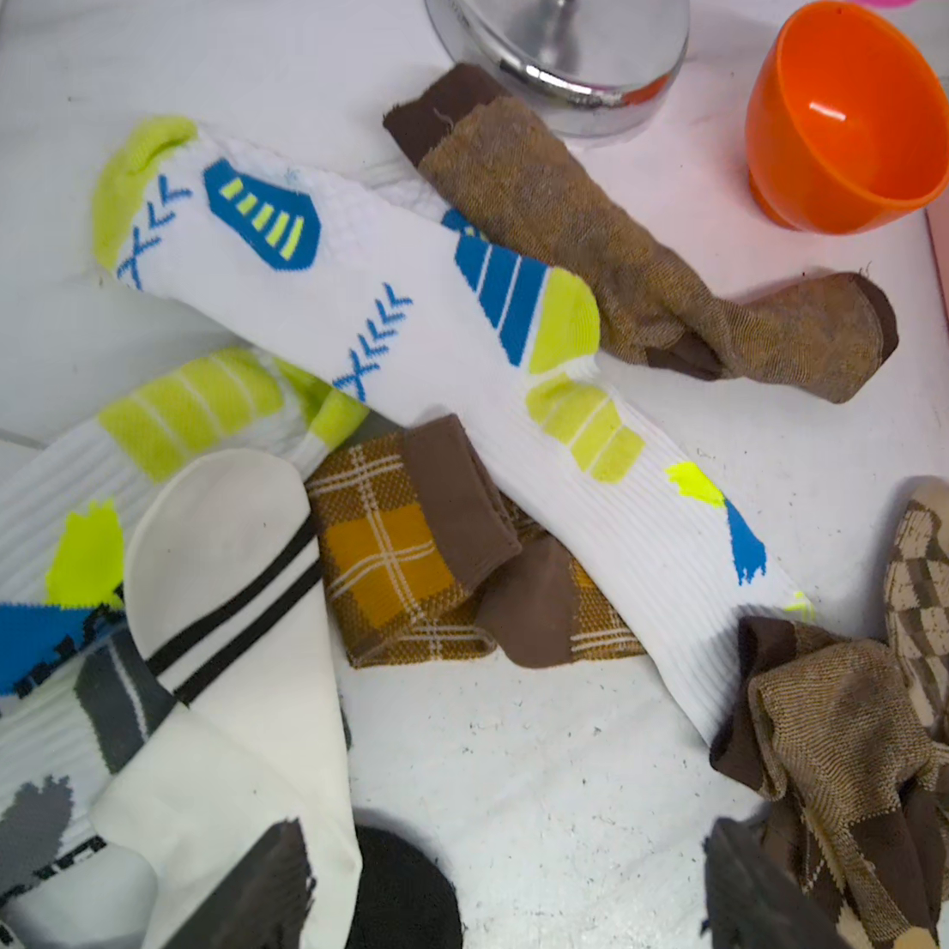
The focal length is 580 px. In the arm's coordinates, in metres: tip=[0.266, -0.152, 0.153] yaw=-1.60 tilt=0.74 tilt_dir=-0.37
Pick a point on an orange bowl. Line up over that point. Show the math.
Orange bowl: at (853, 144)
Spot straight below the gripper: (377, 734)
Offset right in the image ≈ 0.251 m
Offset up in the image ≈ 0.293 m
Image right, in the arm's axes = (cos(yaw), sin(yaw)) = (cos(-1.60), sin(-1.60)) = (-0.029, -1.000)
Image up, in the arm's axes = (-sin(yaw), cos(yaw)) = (1.000, -0.029)
Move = offset right × image right + offset up × image up = 0.251 × (-0.029, -1.000) + 0.293 × (1.000, -0.029) = (0.286, -0.259) m
New position = tip + move = (0.266, -0.152) + (0.286, -0.259) = (0.552, -0.411) m
Distance to move = √(0.286² + (-0.259)²) = 0.386 m
Already lined up (within 0.02 m)? 0.386 ≥ 0.02, so no
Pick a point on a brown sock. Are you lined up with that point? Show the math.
Brown sock: at (812, 337)
Spot straight below the gripper: (377, 734)
Offset right in the image ≈ 0.201 m
Offset up in the image ≈ 0.172 m
Image right, in the arm's axes = (cos(yaw), sin(yaw)) = (cos(-1.60), sin(-1.60)) = (-0.029, -1.000)
Image up, in the arm's axes = (-sin(yaw), cos(yaw)) = (1.000, -0.029)
Move = offset right × image right + offset up × image up = 0.201 × (-0.029, -1.000) + 0.172 × (1.000, -0.029) = (0.166, -0.206) m
New position = tip + move = (0.266, -0.152) + (0.166, -0.206) = (0.432, -0.358) m
Distance to move = √(0.166² + (-0.206)²) = 0.265 m
Lined up (within 0.02 m)? 0.265 ≥ 0.02, so no
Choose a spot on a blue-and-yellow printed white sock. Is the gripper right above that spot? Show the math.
Blue-and-yellow printed white sock: at (418, 316)
Spot straight below the gripper: (377, 734)
Offset right in the image ≈ 0.006 m
Offset up in the image ≈ 0.154 m
Image right, in the arm's axes = (cos(yaw), sin(yaw)) = (cos(-1.60), sin(-1.60)) = (-0.029, -1.000)
Image up, in the arm's axes = (-sin(yaw), cos(yaw)) = (1.000, -0.029)
Move = offset right × image right + offset up × image up = 0.006 × (-0.029, -1.000) + 0.154 × (1.000, -0.029) = (0.154, -0.010) m
New position = tip + move = (0.266, -0.152) + (0.154, -0.010) = (0.420, -0.162) m
Distance to move = √(0.154² + (-0.010)²) = 0.154 m
Lined up (within 0.02 m)? 0.154 ≥ 0.02, so no
